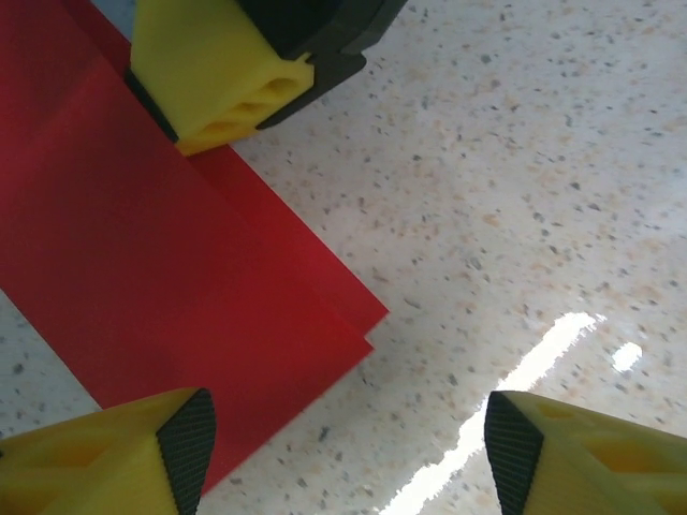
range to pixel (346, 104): 15.5cm
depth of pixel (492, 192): 15.1cm
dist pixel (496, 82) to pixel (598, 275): 8.0cm
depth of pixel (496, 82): 15.5cm
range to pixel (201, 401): 8.8cm
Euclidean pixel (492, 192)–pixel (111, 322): 13.9cm
